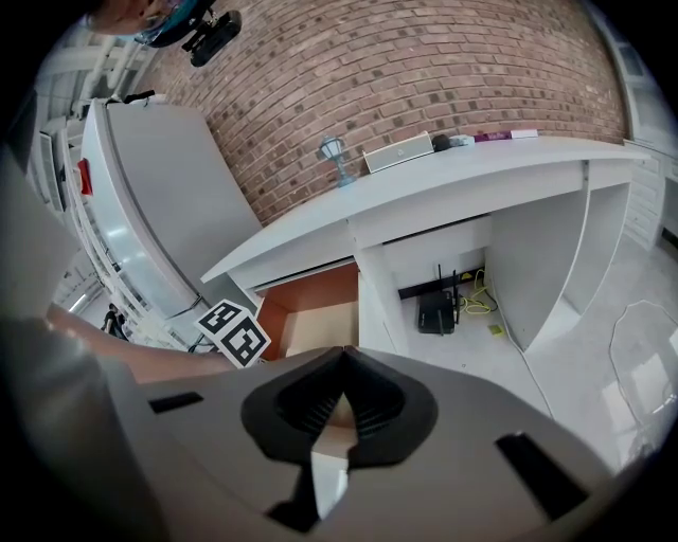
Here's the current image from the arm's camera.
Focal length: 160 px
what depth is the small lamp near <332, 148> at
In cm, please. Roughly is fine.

The camera is separated from the small lamp near <332, 148> by 46 centimeters.

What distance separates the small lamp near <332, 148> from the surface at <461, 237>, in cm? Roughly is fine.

The distance of the small lamp near <332, 148> from the surface at <461, 237> is about 63 centimeters.

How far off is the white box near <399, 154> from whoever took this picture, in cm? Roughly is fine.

Along the camera's viewing axis, the white box near <399, 154> is 47 centimeters out.

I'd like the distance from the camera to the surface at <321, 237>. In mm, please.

The surface at <321, 237> has a depth from the camera of 256 millimeters.

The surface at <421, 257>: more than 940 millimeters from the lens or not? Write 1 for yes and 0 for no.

0

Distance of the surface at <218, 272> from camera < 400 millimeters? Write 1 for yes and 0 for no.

1

